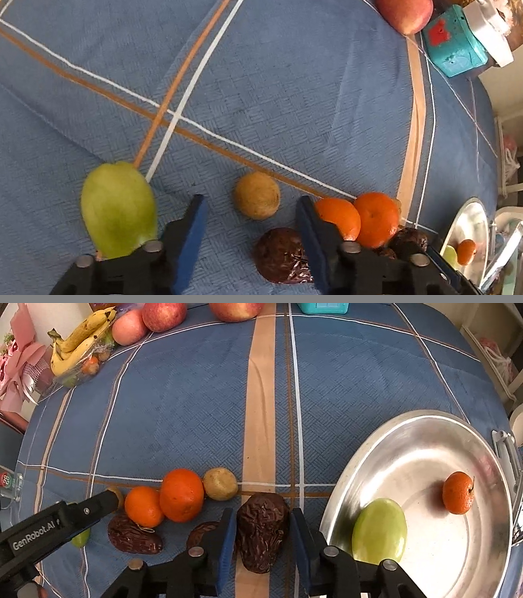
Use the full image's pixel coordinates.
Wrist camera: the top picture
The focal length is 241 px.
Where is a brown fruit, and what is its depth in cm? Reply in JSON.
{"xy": [256, 194], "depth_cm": 12.0}
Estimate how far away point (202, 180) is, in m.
0.13
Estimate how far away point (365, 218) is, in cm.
13.5
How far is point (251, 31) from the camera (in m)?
0.16
